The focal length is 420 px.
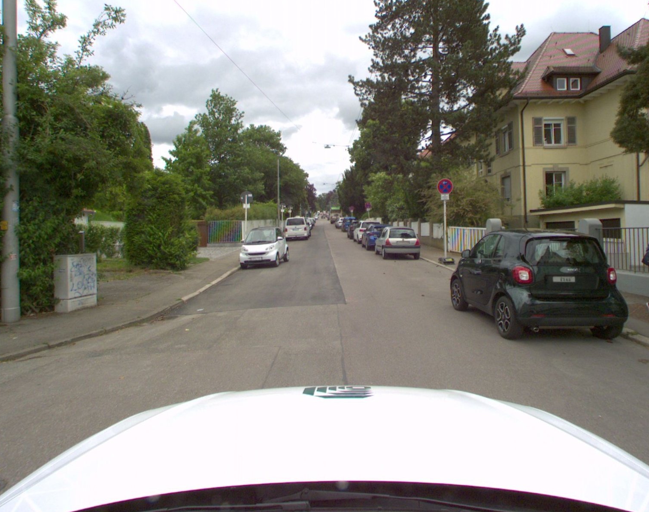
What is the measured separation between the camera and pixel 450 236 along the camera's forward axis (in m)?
21.0

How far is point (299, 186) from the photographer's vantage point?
5520 centimetres

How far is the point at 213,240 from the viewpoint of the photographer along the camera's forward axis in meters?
28.0

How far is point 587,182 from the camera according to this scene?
2489 cm

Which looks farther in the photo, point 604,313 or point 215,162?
point 215,162

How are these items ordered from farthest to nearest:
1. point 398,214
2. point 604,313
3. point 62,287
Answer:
point 398,214
point 62,287
point 604,313

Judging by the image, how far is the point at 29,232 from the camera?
7477mm

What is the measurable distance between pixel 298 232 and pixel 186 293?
79.7 ft

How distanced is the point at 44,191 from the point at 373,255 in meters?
14.0

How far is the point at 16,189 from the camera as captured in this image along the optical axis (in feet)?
24.0

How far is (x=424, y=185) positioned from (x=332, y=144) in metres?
10.2

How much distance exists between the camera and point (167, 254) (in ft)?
47.4

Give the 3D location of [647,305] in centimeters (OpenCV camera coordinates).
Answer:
(539, 80, 690)

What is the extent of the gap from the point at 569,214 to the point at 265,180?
125ft

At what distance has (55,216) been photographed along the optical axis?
8090mm

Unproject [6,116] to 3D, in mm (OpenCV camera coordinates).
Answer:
(-5455, -2374, 7108)

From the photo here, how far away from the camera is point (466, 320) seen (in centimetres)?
691

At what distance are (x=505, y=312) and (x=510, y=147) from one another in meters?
23.7

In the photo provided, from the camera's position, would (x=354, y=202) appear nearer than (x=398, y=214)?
No

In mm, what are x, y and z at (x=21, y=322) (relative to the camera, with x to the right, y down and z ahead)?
(-5102, 1093, 7206)

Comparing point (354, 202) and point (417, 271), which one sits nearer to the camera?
point (417, 271)

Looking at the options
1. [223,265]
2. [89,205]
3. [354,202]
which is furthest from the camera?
[354,202]

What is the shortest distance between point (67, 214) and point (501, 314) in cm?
809
